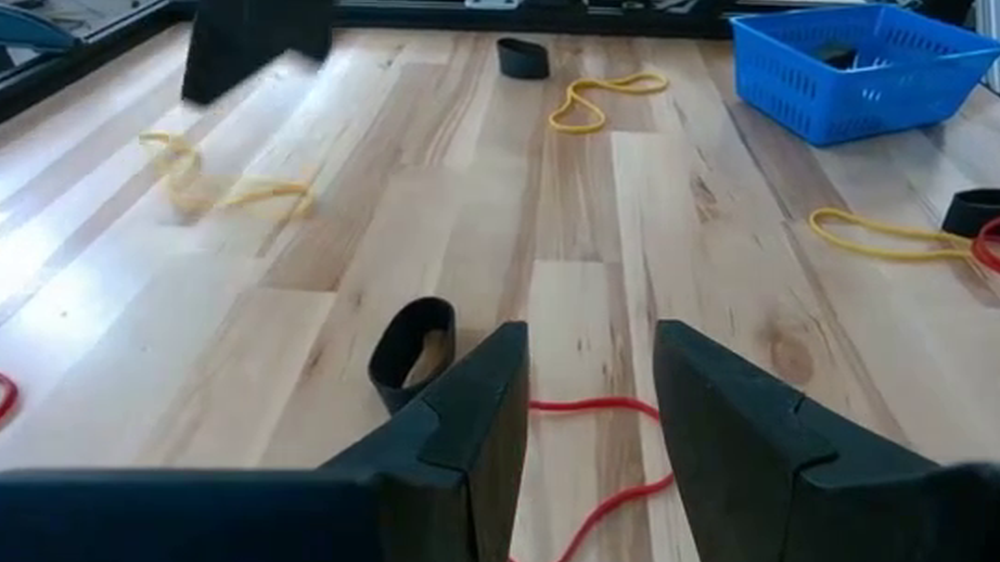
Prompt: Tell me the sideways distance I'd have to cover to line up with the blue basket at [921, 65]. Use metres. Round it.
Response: right: 0.23

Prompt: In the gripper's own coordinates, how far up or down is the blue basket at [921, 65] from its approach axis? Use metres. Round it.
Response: up: 0.03

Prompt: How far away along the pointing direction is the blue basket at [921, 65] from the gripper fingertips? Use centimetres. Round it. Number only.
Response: 29

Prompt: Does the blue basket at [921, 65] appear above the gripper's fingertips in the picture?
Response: yes

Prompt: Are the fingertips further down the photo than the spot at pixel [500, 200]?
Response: yes

